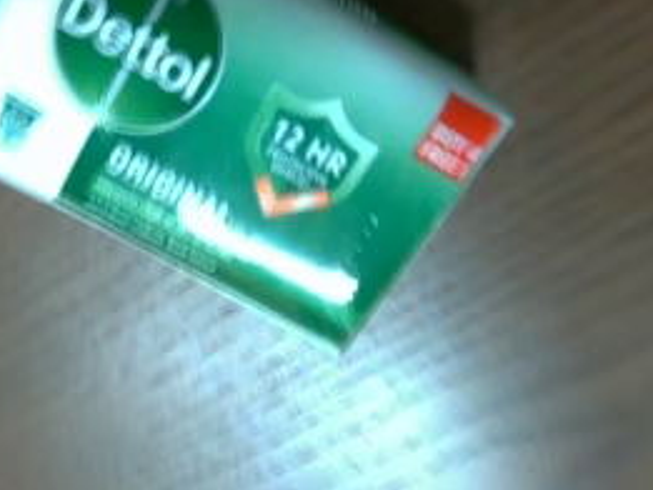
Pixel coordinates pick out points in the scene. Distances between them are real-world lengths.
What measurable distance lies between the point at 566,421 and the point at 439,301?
46 mm

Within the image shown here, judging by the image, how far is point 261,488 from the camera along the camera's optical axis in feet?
0.653

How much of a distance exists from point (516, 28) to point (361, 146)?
4.6cm

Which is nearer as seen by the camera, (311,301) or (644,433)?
(311,301)

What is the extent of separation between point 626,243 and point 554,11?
0.174 ft

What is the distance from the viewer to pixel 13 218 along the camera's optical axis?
0.166 meters

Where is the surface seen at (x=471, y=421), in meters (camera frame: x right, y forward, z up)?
(0.034, 0.198, -0.042)

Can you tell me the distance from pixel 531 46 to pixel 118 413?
0.120 meters

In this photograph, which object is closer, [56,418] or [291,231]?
[291,231]

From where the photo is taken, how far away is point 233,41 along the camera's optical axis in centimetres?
13.1

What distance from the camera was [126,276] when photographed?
0.174 meters

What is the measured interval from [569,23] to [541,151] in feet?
0.083

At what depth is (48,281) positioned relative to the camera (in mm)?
172

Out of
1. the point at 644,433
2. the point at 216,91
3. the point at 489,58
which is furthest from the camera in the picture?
the point at 644,433

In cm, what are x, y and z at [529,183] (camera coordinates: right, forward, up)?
(4.1, 17.7, 1.2)

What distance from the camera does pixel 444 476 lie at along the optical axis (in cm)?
20.3

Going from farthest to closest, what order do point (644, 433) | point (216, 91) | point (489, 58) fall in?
1. point (644, 433)
2. point (489, 58)
3. point (216, 91)

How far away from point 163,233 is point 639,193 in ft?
0.332

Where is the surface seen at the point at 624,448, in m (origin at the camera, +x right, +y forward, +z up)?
(0.071, 0.205, -0.049)

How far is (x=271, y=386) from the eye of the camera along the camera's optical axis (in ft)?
0.617

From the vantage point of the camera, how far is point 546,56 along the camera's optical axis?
0.167m

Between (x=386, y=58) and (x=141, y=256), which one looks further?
(x=141, y=256)

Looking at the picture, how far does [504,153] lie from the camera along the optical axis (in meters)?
0.174
